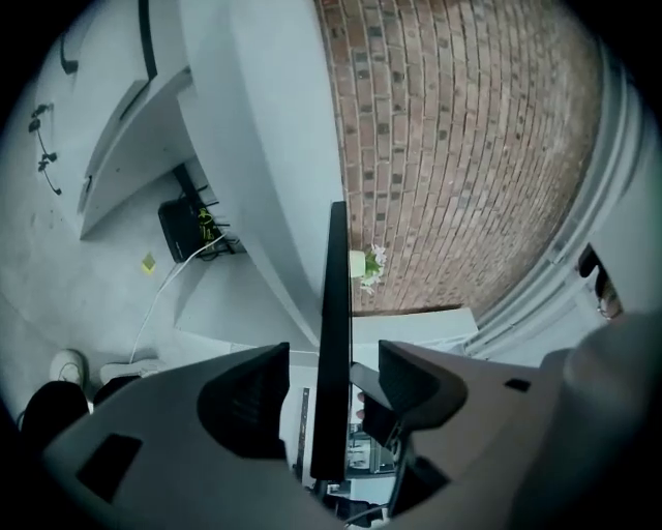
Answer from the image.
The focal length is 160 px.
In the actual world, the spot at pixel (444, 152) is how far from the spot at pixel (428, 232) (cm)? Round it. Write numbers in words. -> thirty-nine centimetres
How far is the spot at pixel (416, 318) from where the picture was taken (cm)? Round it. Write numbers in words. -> one hundred twenty-four centimetres
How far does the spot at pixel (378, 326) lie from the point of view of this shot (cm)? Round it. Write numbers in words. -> one hundred twenty-five centimetres
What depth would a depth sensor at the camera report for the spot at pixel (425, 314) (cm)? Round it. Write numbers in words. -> one hundred twenty-four centimetres
